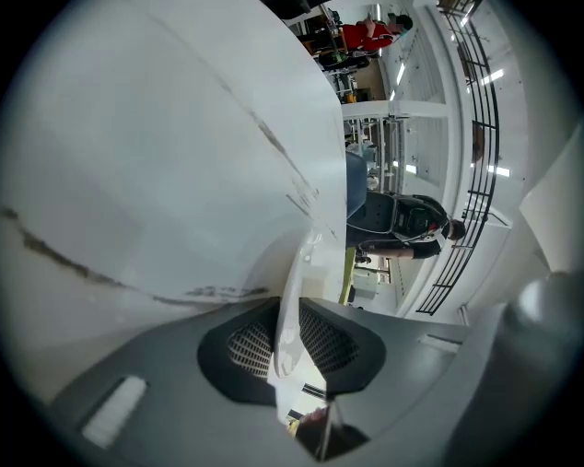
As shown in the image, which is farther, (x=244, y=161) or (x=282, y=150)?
(x=282, y=150)

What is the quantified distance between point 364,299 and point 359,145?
181.07 inches

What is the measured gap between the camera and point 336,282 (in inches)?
16.43

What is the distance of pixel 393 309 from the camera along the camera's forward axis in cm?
366.9

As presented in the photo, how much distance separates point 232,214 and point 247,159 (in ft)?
0.106

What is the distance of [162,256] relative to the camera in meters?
0.039

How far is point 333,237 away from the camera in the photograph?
294 millimetres

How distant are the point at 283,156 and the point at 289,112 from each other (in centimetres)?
4.6

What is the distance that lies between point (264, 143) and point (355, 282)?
5.162 m

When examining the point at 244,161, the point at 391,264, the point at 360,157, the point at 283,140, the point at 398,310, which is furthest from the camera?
the point at 391,264

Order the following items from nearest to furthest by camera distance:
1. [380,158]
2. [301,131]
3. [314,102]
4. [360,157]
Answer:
[301,131] < [314,102] < [360,157] < [380,158]

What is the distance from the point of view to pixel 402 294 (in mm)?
3414

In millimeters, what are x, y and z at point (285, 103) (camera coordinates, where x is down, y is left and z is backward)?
(-111, 6, -92)

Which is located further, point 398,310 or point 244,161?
point 398,310

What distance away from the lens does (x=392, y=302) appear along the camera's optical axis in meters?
3.842

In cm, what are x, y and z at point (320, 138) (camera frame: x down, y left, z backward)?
(-13.2, -3.9, -17.0)

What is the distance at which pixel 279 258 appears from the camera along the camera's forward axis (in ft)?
0.369

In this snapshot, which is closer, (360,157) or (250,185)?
(250,185)

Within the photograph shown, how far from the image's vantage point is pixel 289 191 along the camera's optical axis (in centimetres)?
11.6

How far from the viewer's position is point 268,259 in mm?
99

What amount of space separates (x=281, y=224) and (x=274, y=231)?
0.42 inches

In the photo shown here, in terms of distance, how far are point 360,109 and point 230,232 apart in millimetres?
2789

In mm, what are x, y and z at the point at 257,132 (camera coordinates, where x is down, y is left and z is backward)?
(-63, 21, -74)
